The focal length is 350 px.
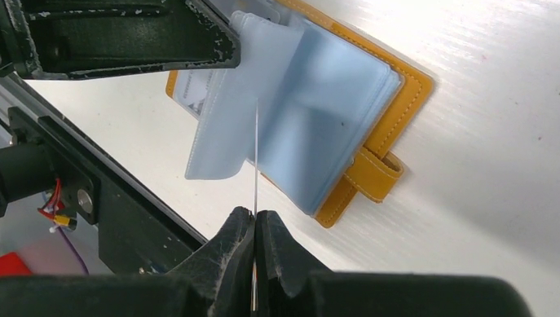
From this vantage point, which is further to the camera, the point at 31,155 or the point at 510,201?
the point at 31,155

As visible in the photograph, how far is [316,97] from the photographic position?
0.630 ft

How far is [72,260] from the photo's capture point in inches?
19.61

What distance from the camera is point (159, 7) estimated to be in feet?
0.454

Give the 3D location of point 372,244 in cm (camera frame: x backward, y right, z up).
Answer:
(-21.2, 5.5, -5.1)

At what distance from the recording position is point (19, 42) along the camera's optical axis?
0.124 meters

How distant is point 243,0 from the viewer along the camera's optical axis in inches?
8.16

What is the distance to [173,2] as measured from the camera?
0.456ft

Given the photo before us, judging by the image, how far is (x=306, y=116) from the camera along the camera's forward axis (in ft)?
0.653

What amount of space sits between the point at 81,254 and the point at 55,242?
0.087 metres

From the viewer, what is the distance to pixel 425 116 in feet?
0.578

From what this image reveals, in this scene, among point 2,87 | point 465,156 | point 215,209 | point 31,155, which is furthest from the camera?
point 2,87

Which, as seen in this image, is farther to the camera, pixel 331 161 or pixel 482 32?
pixel 331 161

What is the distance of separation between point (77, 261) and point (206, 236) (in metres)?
0.310

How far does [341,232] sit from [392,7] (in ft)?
0.425

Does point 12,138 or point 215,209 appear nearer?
point 215,209

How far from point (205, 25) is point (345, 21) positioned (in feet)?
0.251

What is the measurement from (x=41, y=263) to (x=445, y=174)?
678 mm

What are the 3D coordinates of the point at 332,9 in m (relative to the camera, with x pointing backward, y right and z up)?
(-0.186, 0.027, 0.077)

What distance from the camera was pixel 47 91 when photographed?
1.278 feet

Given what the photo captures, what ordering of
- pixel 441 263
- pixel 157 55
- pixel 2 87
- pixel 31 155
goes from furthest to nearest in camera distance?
pixel 2 87 → pixel 31 155 → pixel 441 263 → pixel 157 55

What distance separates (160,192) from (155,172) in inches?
0.78

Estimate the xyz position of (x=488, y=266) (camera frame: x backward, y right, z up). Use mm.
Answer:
(-179, 105, -55)
